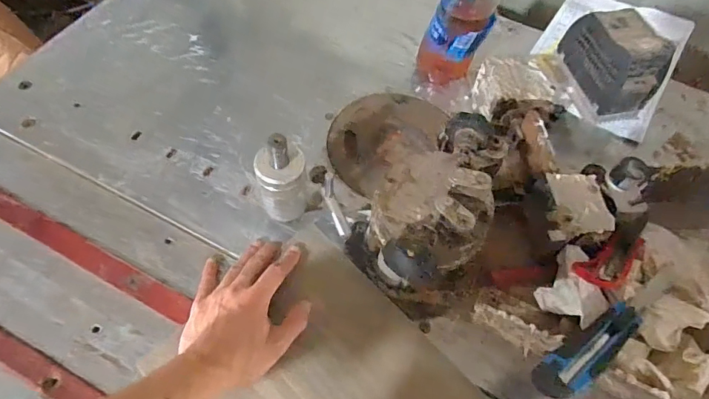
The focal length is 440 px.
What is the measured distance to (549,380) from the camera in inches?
16.28

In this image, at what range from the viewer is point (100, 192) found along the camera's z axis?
56.6 centimetres

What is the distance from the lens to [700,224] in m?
0.583

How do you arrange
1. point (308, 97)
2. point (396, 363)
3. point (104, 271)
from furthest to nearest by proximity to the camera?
1. point (308, 97)
2. point (104, 271)
3. point (396, 363)

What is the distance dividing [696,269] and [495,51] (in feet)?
1.437

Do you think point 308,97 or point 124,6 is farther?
point 124,6

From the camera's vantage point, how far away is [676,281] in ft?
1.592

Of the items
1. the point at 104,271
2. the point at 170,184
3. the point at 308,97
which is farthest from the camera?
the point at 308,97

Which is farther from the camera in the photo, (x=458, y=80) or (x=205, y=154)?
(x=458, y=80)

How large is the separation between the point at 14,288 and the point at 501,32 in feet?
2.594

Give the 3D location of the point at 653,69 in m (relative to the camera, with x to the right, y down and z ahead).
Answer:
(0.411, -0.179, 0.608)

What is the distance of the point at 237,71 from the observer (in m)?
0.686

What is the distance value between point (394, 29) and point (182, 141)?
15.69 inches

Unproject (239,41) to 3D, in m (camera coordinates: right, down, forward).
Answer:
(-0.186, -0.255, 0.716)

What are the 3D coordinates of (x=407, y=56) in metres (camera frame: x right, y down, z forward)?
(0.086, -0.232, 0.720)

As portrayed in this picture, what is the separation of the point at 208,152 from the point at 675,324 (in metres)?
0.585

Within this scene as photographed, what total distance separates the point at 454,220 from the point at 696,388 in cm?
30.7

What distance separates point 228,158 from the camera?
1.975 ft

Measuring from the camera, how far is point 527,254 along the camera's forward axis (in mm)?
549

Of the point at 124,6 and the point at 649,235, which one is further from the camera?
the point at 124,6

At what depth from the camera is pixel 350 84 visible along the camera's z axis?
2.254 ft

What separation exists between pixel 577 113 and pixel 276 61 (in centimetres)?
47.0

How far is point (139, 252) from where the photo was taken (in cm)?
53.4
